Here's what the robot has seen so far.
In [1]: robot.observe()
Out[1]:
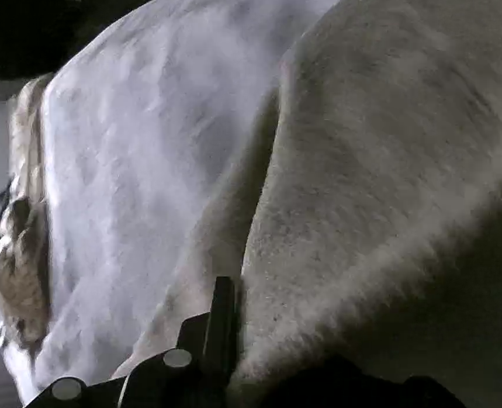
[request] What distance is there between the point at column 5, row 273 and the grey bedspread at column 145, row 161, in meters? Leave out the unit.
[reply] 0.598
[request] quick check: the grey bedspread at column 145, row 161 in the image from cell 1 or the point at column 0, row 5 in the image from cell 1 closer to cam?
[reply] grey bedspread at column 145, row 161 in the image from cell 1
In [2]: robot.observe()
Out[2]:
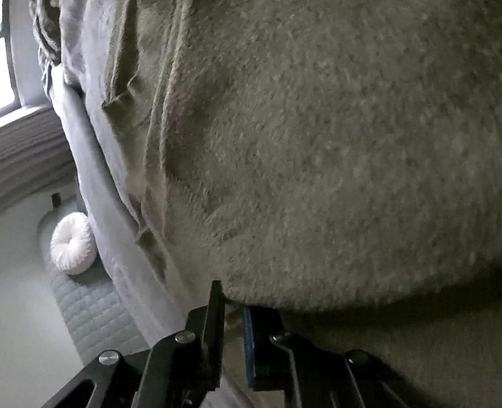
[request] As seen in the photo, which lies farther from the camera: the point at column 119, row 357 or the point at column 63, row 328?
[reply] point at column 63, row 328
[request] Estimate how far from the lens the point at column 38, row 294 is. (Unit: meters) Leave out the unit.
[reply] 1.253
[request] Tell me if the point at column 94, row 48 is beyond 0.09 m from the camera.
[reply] yes
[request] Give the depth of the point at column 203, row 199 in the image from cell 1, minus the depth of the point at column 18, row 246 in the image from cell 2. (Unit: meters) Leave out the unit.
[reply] -1.201
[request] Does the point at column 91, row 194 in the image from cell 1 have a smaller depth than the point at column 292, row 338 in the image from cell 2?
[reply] no
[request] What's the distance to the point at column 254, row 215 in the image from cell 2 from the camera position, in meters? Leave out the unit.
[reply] 0.094
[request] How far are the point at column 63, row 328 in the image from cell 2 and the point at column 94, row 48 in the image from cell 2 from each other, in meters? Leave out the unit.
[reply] 1.795
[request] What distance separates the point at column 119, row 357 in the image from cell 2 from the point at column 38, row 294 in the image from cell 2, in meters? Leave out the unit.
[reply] 2.029
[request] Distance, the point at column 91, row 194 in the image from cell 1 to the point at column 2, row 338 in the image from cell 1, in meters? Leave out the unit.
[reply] 1.337
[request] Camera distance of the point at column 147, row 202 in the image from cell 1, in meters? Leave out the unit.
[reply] 0.232
